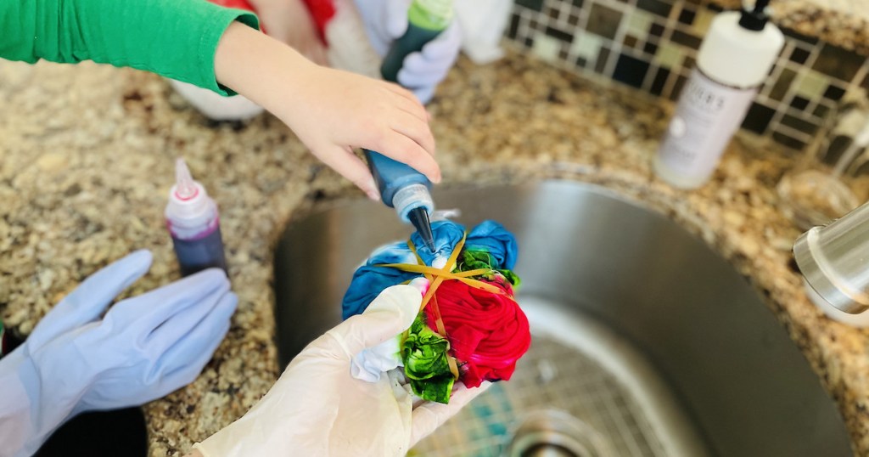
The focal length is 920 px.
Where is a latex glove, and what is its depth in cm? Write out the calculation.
Position in the image: (339, 397)
Edge pixels: (204, 455), (480, 390)
Size in the image = sqrt((480 - 204)^2 + (455 - 390)^2) = 284 px
Physical size ≈ 16.3 cm
Distance = focal length * physical size / size in the image = 920 * 16.3 / 284 = 52.8 cm
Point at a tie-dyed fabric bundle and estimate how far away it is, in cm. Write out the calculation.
Position in the image: (450, 308)
Edge pixels: (413, 392), (486, 221)
Size in the image = sqrt((486 - 413)^2 + (392 - 221)^2) = 186 px
Physical size ≈ 11.1 cm
Distance = focal length * physical size / size in the image = 920 * 11.1 / 186 = 54.9 cm
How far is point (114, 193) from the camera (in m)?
0.699
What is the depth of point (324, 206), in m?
0.743
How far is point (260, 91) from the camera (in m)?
0.577
